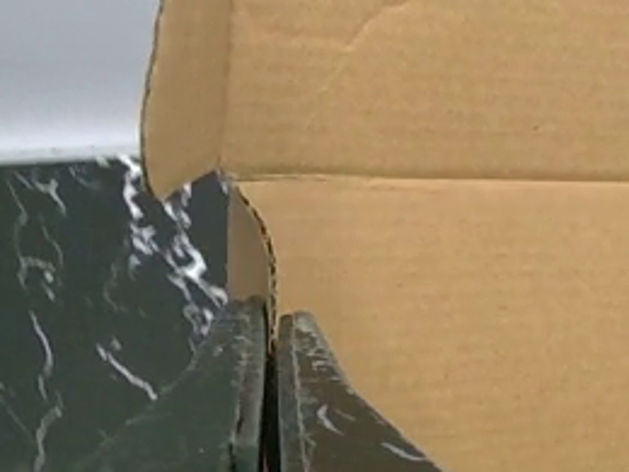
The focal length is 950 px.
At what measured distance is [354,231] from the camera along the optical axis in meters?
0.192

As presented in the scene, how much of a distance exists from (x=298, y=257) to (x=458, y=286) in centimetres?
3.7

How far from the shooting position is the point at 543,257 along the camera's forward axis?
209 millimetres

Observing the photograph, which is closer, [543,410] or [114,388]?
[543,410]

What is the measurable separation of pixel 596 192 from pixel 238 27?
90mm

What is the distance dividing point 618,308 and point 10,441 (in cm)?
26.5

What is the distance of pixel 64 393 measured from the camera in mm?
410

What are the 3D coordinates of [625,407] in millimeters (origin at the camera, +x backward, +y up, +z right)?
(-223, -40, 73)

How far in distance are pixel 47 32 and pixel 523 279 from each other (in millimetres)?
392

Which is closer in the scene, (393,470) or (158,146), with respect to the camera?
(393,470)

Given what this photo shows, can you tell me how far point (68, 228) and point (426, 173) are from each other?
13.42 inches

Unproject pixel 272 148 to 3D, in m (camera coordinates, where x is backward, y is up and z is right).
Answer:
(-0.181, 0.017, -0.008)

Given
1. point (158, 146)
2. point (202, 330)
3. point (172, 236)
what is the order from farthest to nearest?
1. point (172, 236)
2. point (202, 330)
3. point (158, 146)

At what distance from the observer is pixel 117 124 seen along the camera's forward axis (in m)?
0.567

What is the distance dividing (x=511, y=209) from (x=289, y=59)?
0.061m

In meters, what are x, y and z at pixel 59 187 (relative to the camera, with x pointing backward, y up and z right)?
(-0.526, 0.027, -0.143)

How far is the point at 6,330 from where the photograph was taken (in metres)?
0.434

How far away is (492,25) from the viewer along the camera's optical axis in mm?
190

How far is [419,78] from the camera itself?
18.8 centimetres

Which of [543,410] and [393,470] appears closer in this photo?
[393,470]

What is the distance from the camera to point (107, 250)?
49.0 cm

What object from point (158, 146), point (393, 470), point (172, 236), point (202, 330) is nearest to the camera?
point (393, 470)

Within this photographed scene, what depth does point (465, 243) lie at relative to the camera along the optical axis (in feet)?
0.662
